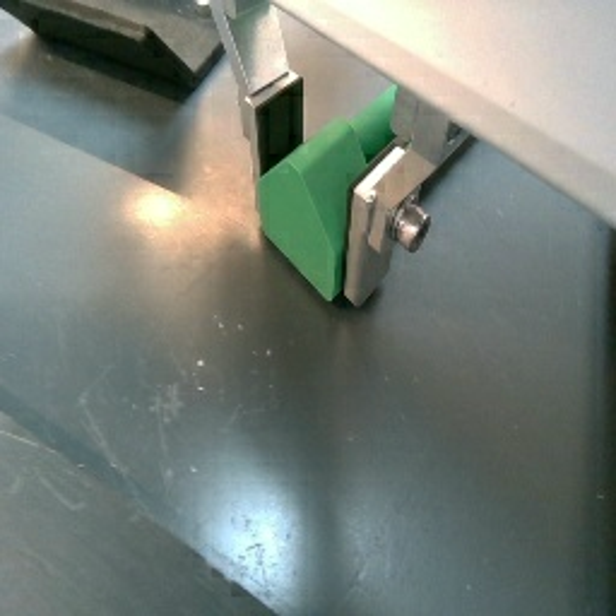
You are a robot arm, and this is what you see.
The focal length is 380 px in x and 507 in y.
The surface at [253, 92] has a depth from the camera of 13cm.
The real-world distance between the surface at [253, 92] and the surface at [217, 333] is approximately 6cm.
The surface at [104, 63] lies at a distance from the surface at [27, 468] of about 18cm.
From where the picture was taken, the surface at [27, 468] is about 10cm away.
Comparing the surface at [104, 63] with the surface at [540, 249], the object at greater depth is the surface at [104, 63].
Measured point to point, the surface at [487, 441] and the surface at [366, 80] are 16cm apart.
